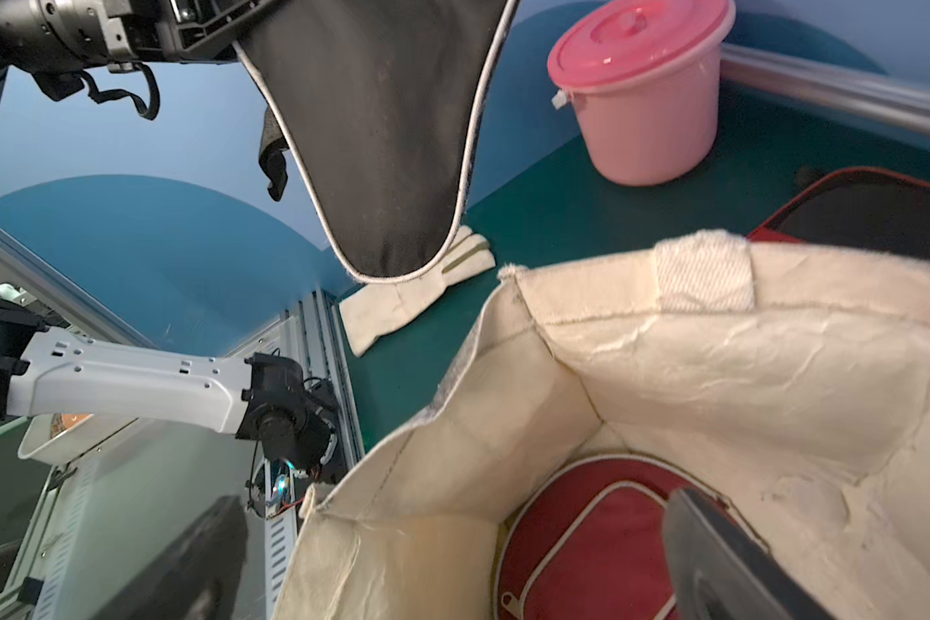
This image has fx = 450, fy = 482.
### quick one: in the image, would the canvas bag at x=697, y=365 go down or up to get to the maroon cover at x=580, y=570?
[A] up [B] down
B

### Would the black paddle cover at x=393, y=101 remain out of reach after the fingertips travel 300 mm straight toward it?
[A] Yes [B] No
B

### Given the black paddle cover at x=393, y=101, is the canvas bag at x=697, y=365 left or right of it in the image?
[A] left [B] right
B

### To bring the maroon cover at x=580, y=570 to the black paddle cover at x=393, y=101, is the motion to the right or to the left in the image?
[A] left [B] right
A

